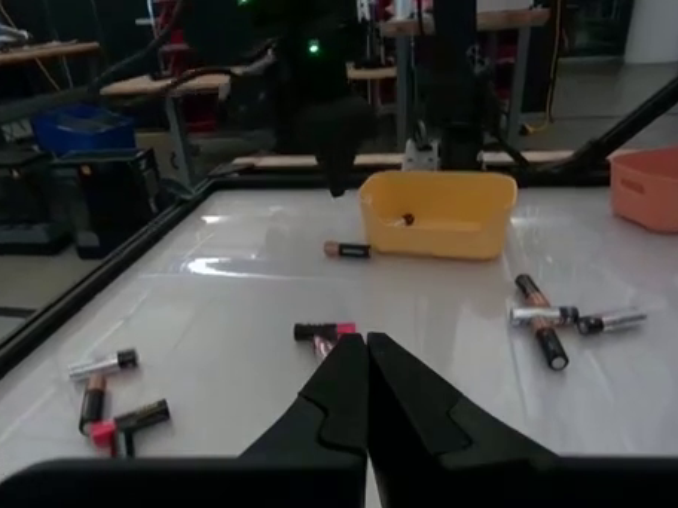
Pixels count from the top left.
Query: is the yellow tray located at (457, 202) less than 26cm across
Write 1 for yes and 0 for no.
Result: 1
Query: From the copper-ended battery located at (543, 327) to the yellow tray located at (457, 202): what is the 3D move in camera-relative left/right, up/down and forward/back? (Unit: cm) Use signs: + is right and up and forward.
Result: [-1.1, 11.9, 18.4]
